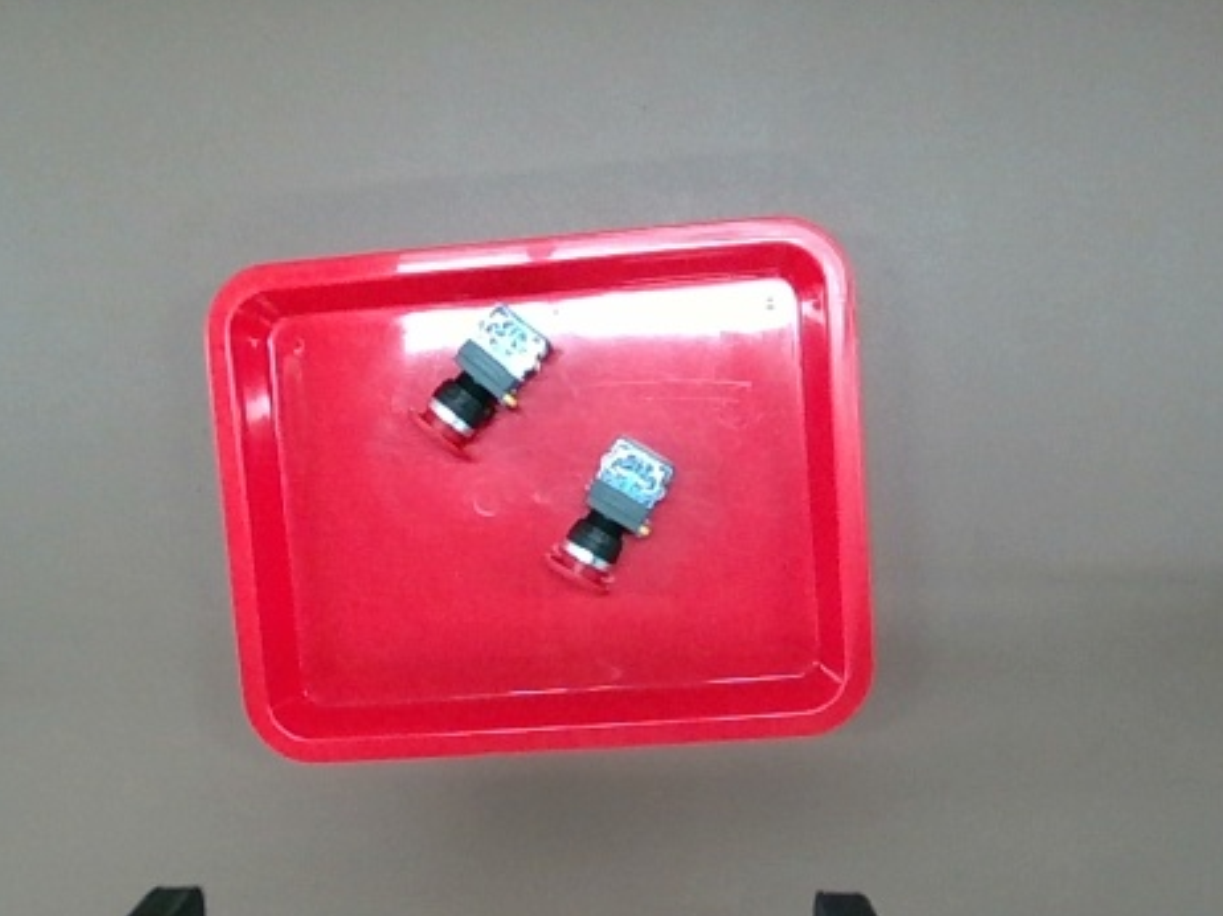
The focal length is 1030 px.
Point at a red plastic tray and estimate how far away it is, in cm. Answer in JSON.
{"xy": [406, 620], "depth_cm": 56.9}
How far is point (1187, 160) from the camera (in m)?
0.520
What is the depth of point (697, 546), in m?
0.554
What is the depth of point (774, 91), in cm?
53.0
